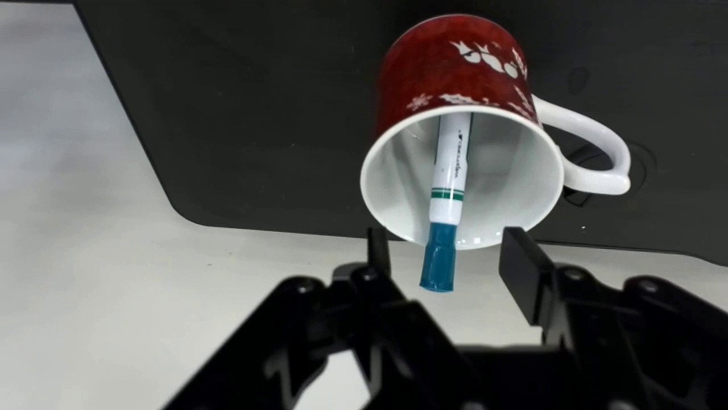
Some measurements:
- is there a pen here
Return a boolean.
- true
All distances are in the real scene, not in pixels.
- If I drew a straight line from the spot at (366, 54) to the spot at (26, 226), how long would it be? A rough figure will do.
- 54 cm
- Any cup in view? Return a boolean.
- true
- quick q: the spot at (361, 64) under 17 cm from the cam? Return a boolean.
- false
